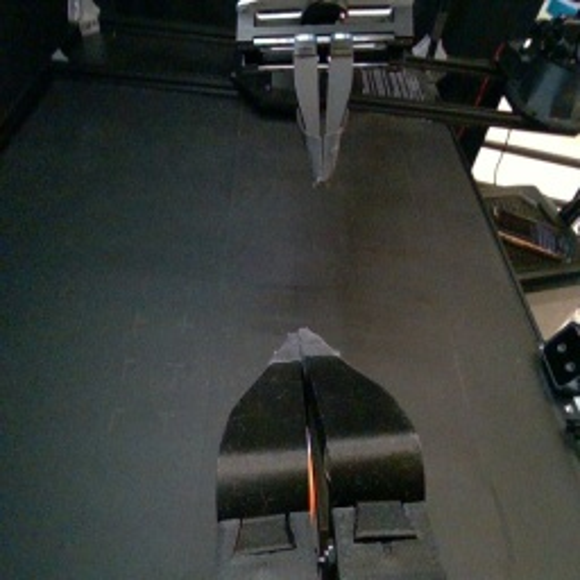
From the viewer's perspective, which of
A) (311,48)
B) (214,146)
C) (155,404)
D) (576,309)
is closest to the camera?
(311,48)

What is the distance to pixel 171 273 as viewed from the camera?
1.367 ft

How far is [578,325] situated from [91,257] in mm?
559

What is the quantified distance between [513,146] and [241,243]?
4.312 ft

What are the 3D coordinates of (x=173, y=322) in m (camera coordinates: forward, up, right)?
(0.384, -0.023, -0.126)

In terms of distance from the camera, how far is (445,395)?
376mm

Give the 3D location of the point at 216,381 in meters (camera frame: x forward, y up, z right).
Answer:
(0.356, -0.066, -0.073)

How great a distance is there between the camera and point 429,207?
1.740ft

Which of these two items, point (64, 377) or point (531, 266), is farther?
point (531, 266)

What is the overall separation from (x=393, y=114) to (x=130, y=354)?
0.550m

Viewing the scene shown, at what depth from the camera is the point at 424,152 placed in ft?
1.970

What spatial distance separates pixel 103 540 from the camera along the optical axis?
11.02 inches

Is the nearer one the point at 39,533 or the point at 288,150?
the point at 39,533

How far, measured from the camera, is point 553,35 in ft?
2.174

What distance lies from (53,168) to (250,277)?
0.309 meters

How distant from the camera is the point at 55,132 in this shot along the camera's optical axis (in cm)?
52.6

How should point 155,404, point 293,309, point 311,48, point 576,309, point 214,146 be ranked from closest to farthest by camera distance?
1. point 311,48
2. point 155,404
3. point 293,309
4. point 214,146
5. point 576,309

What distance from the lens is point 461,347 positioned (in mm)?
409

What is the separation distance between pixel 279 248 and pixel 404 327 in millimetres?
168

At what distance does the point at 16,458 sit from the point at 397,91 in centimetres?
74.4

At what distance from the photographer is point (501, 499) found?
1.077 feet

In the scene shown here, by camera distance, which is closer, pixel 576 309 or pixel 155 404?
pixel 155 404

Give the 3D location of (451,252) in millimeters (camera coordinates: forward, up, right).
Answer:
(486, 43, 224)
